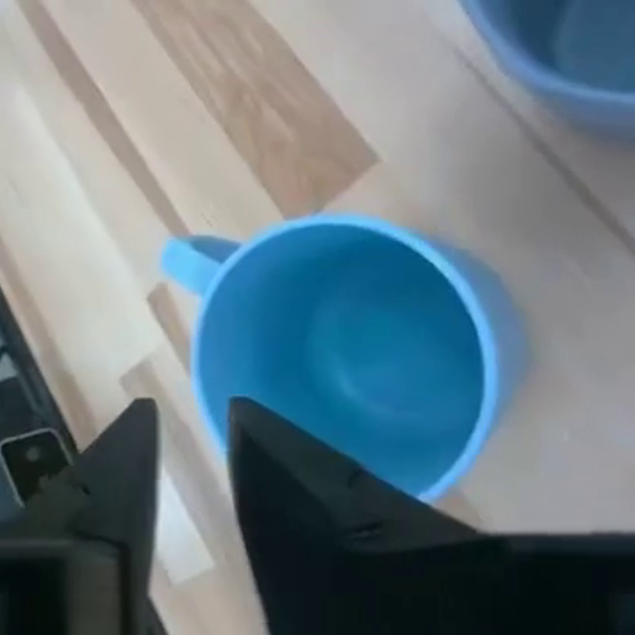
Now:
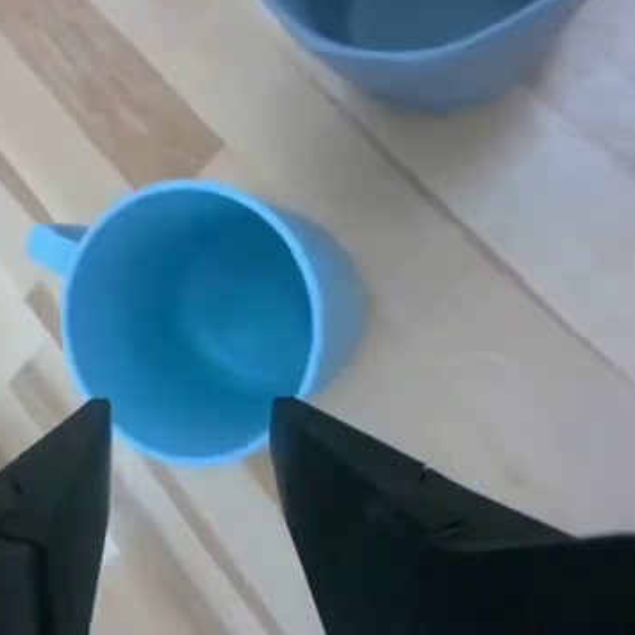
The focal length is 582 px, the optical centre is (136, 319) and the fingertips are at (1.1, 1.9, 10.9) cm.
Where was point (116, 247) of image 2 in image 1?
[258, 272]
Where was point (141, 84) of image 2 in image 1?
[292, 86]
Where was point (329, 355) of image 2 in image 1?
[498, 409]
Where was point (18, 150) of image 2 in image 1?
[153, 145]
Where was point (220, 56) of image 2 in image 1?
[386, 59]
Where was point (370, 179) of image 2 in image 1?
[548, 208]
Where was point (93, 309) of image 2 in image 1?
[226, 332]
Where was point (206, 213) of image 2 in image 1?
[358, 246]
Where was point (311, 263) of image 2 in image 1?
[485, 314]
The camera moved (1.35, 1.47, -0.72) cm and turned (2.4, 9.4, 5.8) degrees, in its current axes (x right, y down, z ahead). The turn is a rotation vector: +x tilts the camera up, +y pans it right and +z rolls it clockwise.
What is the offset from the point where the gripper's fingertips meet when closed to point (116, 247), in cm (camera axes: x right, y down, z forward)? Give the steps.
Same point in image 1: (258, 272)
Lens distortion: small
With the camera's turn undone = (258, 272) rotated by (-2.4, -9.4, -5.8) degrees = (157, 290)
Shift in y = 290 - 247 = 43 px
Pixels from centre = 290 - 319 = -29 px
Depth = (focal length * move down - pixels from centre * move ahead) / shift = (582 * 1.47 - (-29) * (-0.72)) / 43 = (855.54 - 20.88) / 43 = 834.66 / 43 = 19.4 cm
Right of the camera = (x - centre x) * depth / focal length = (116 - 136) * 19.4 / 582 = -0.7 cm
Down from the camera = (y - centre y) * depth / focal length = (247 - 319) * 19.4 / 582 = -2.4 cm
Offset = (right, down, depth) - fingertips = (-0.7, -2.4, 19.4) - (1.1, 1.9, 10.9) = (-1.8, -4.3, 8.5) cm
Between the fingers? no
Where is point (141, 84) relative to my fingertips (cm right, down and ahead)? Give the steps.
Same point in image 1: (292, 86)
Lens distortion: small
With the camera's turn undone = (292, 86) rotated by (-2.4, -9.4, -5.8) degrees = (170, 110)
Shift in x = 170 - 141 = 29 px
Pixels from centre = 170 - 136 = 34 px
Depth = (focal length * move right - pixels from centre * move ahead) / shift = (582 * 1.35 - 34 * (-0.72)) / 29 = (785.7 - (-24.48)) / 29 = 810.18 / 29 = 27.9 cm
Right of the camera = (x - centre x) * depth / focal length = (141 - 136) * 27.9 / 582 = 0.2 cm
Down from the camera = (y - centre y) * depth / focal length = (84 - 319) * 27.9 / 582 = -11.3 cm
Offset = (right, down, depth) - fingertips = (0.2, -11.3, 27.9) - (1.1, 1.9, 10.9) = (-0.9, -13.2, 17.0) cm
Between the fingers? no
